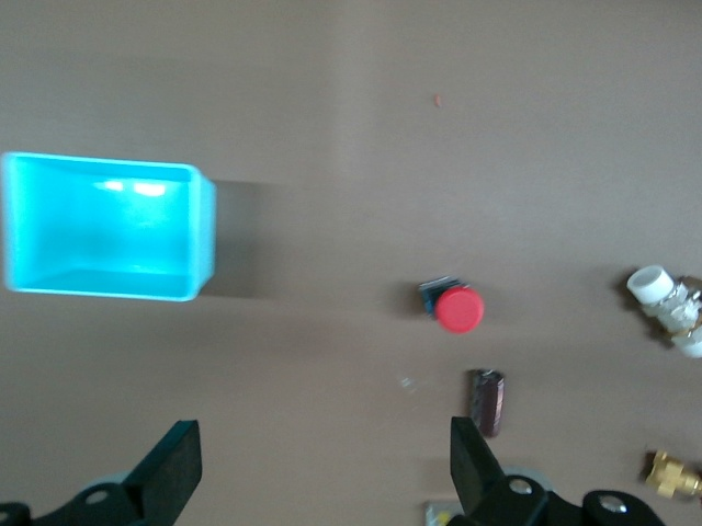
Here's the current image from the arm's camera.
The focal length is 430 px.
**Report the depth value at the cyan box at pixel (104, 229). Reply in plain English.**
In camera coordinates, the cyan box at pixel (104, 229) has a depth of 39.8cm.

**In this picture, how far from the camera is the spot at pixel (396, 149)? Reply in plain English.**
The range from the camera to the spot at pixel (396, 149) is 40.0cm.

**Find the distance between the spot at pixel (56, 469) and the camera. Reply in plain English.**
The depth of the spot at pixel (56, 469) is 42.6cm.

